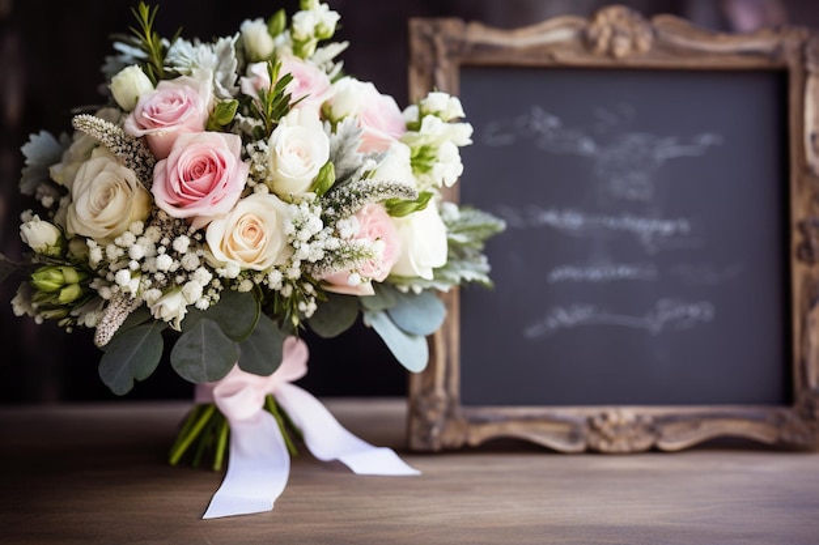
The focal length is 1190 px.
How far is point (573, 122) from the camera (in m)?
0.897
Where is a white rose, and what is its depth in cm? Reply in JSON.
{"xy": [105, 198], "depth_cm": 73.5}
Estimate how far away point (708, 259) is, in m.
0.899
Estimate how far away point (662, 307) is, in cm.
89.4
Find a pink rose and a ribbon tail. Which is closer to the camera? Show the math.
Pink rose: at (200, 177), depth ≈ 72.3 cm
Ribbon tail: at (336, 437), depth ≈ 85.4 cm
Compare the depths: 72.3 < 85.4
Closer to the camera: pink rose
